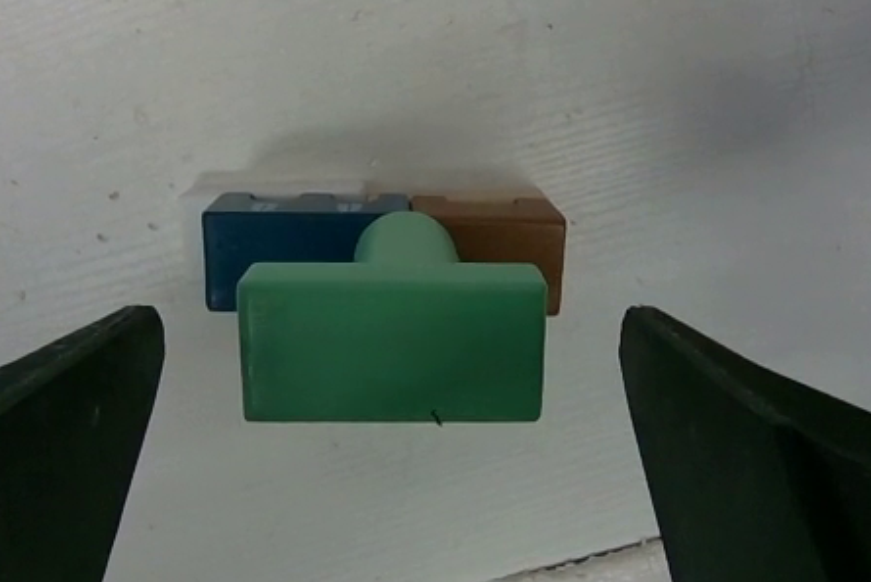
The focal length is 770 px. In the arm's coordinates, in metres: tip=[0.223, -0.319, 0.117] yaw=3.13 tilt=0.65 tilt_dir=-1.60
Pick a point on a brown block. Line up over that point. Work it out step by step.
Brown block: at (515, 228)
Going straight down, the gripper lands at: (384, 341)
Gap right in the image ≈ 0.037 m
Gap up in the image ≈ 0.011 m
Image right, in the arm's axes = (cos(yaw), sin(yaw)) = (cos(3.13), sin(3.13)) = (-1.000, 0.012)
Image up, in the arm's axes = (-sin(yaw), cos(yaw)) = (-0.012, -1.000)
Move = gap right × image right + gap up × image up = 0.037 × (-1.000, 0.012) + 0.011 × (-0.012, -1.000) = (-0.037, -0.011) m
Goal = tip + move = (0.223, -0.319) + (-0.037, -0.011) = (0.186, -0.330) m
Length of the move = √((-0.037)² + (-0.011)²) = 0.039 m
Lined up to begin with (within 0.02 m)? 0.039 ≥ 0.02, so no
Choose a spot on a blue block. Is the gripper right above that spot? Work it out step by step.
Blue block: at (310, 228)
Going straight down, the gripper lands at: (384, 341)
Gap right in the image ≈ -0.023 m
Gap up in the image ≈ 0.011 m
Image right, in the arm's axes = (cos(yaw), sin(yaw)) = (cos(3.13), sin(3.13)) = (-1.000, 0.012)
Image up, in the arm's axes = (-sin(yaw), cos(yaw)) = (-0.012, -1.000)
Move = gap right × image right + gap up × image up = -0.023 × (-1.000, 0.012) + 0.011 × (-0.012, -1.000) = (0.023, -0.011) m
Goal = tip + move = (0.223, -0.319) + (0.023, -0.011) = (0.246, -0.330) m
Length of the move = √(0.023² + (-0.011)²) = 0.025 m
Lined up (within 0.02 m)? 0.025 ≥ 0.02, so no
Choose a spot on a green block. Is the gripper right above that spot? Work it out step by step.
Green block: at (406, 334)
Going straight down, the gripper lands at: (384, 341)
Gap right in the image ≈ 0.005 m
Gap up in the image ≈ 0.001 m
Image right, in the arm's axes = (cos(yaw), sin(yaw)) = (cos(3.13), sin(3.13)) = (-1.000, 0.012)
Image up, in the arm's axes = (-sin(yaw), cos(yaw)) = (-0.012, -1.000)
Move = gap right × image right + gap up × image up = 0.005 × (-1.000, 0.012) + 0.001 × (-0.012, -1.000) = (-0.005, -0.001) m
Goal = tip + move = (0.223, -0.319) + (-0.005, -0.001) = (0.218, -0.320) m
Length of the move = √((-0.005)² + (-0.001)²) = 0.005 m
Lined up (within 0.02 m)? 0.005 < 0.02, so yes
